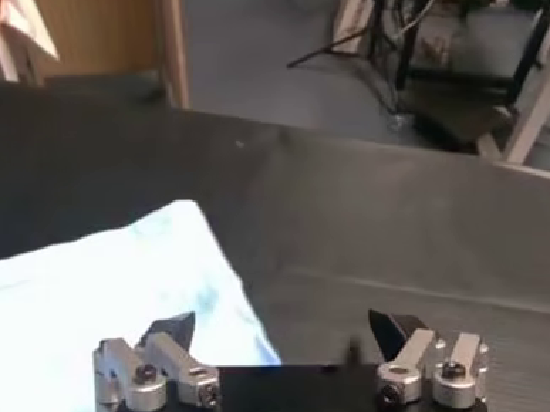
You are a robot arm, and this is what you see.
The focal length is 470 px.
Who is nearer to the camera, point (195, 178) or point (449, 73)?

Point (195, 178)

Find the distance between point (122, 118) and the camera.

0.356 m

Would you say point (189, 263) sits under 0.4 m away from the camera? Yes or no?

Yes

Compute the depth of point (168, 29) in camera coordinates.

1.319 m

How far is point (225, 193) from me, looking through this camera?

0.302 m

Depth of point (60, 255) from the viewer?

0.251 m

